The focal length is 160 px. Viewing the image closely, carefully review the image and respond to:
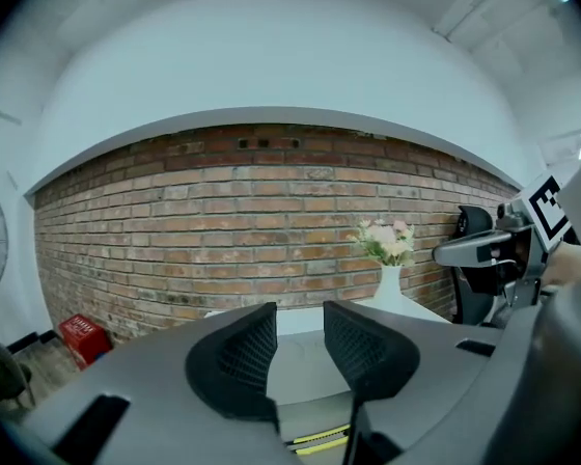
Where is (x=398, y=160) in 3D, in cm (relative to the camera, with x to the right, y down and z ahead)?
(46.5, -31.0, 55.1)

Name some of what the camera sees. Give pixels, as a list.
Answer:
- knife (319,441)

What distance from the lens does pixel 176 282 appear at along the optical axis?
0.511 meters

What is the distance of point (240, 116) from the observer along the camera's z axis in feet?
1.364

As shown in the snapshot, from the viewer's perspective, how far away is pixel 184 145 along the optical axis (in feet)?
1.609

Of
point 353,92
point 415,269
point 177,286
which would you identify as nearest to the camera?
point 353,92

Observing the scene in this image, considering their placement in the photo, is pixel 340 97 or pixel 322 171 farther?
pixel 322 171

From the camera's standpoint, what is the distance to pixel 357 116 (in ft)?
1.329

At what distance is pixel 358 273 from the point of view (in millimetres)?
563

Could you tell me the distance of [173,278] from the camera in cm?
50.9

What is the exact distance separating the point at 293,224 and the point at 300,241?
0.063 m

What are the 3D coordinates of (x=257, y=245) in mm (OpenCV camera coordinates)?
(-112, 45, 531)

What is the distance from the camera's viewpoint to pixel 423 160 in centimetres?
55.8

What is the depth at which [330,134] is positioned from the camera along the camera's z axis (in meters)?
0.526

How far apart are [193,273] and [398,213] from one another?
83.5 cm

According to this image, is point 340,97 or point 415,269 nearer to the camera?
point 340,97

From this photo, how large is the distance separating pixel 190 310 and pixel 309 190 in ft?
2.108

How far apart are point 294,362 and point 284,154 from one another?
60.0 cm
